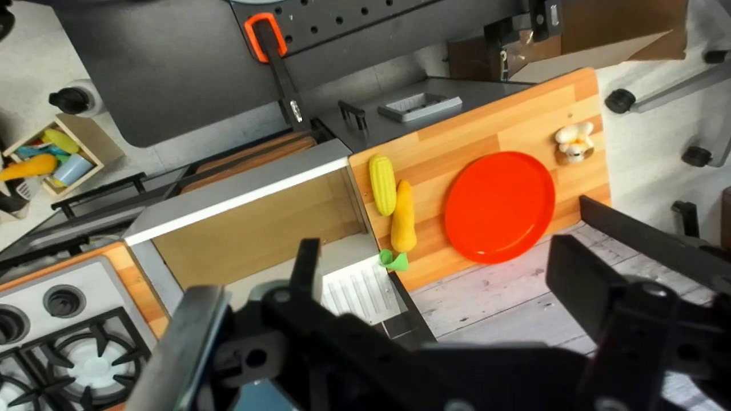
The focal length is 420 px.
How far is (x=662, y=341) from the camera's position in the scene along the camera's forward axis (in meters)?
0.089

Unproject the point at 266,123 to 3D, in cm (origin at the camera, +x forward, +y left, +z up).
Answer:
(115.8, 27.3, 23.0)

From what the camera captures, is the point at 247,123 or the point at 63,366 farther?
the point at 247,123

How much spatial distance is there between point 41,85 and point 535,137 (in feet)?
3.671

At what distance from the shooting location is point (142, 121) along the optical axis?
1.326ft

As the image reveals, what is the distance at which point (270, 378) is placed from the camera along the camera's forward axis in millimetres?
114

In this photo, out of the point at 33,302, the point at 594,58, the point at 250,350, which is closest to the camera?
the point at 250,350

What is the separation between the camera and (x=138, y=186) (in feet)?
3.146

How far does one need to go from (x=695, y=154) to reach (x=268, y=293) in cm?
163.7

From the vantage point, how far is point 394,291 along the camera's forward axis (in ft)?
2.197

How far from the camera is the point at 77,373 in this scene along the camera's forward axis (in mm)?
592

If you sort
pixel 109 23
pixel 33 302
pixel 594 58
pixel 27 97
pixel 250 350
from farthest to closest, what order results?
pixel 27 97, pixel 594 58, pixel 33 302, pixel 109 23, pixel 250 350

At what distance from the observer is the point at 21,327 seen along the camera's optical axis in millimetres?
561

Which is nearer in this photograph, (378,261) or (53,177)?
(378,261)

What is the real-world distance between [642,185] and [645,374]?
1.571m

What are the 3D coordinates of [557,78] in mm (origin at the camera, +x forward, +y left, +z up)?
(617, -282, 189)

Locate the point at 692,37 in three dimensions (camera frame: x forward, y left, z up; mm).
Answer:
(1248, -971, 502)

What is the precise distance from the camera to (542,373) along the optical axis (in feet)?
0.288

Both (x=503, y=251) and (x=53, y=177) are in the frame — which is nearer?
(x=503, y=251)

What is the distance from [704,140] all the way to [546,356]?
1686mm

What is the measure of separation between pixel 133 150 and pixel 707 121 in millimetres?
1737

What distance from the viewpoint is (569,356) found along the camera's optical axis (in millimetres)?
93

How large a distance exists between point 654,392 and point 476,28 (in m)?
0.433
